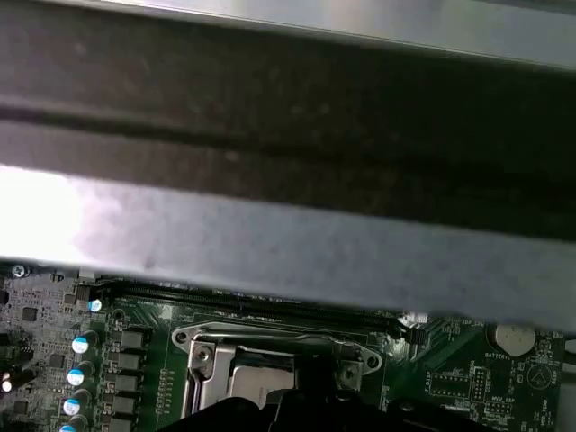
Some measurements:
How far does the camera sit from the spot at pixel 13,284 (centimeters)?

17.2 cm.

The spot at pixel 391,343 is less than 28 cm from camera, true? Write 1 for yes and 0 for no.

1

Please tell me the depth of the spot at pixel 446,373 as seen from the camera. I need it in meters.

0.176 m.

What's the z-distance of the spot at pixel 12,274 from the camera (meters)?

0.172 m.

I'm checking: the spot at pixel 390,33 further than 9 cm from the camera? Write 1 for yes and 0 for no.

1

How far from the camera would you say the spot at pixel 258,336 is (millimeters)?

173 mm.

